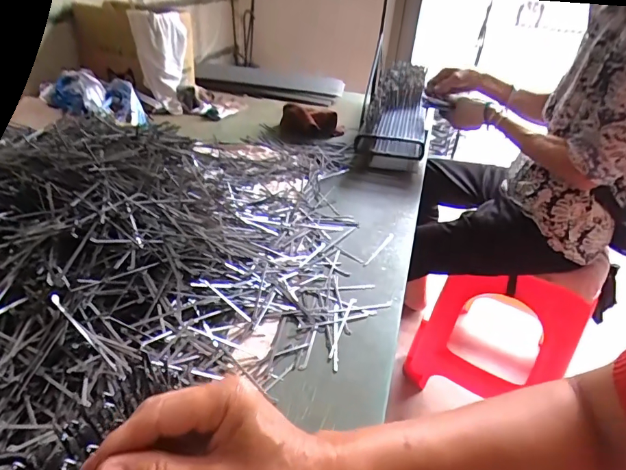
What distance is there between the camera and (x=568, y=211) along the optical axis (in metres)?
0.828

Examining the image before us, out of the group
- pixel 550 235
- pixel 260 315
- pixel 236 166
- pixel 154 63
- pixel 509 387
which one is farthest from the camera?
pixel 154 63

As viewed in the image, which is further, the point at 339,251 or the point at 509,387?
the point at 509,387

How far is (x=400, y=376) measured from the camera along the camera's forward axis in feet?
4.249

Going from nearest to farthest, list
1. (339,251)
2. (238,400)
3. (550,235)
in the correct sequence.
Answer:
1. (238,400)
2. (339,251)
3. (550,235)

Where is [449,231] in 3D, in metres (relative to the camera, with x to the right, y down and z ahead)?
(0.305, -0.008, 0.944)

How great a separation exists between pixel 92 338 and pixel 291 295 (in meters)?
0.250

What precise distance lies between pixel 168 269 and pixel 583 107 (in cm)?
74.6

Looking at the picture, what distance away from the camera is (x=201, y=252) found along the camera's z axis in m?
0.580

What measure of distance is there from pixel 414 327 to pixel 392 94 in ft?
2.540

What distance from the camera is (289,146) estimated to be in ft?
3.506

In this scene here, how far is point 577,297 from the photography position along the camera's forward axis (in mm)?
930

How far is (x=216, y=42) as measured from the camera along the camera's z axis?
2177 millimetres

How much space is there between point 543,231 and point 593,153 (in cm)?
18.9

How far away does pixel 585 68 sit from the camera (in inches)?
29.81

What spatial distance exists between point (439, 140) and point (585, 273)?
1.980m

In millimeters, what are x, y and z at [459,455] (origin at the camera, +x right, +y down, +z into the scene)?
(93, 139, 267)

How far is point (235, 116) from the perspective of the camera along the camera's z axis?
4.200 feet

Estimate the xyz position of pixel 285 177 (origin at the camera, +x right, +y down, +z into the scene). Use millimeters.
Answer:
(-58, -123, 907)

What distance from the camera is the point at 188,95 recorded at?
49.65 inches

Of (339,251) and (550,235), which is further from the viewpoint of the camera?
(550,235)

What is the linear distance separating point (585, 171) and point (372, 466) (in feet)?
2.376

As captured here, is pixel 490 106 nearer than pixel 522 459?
No
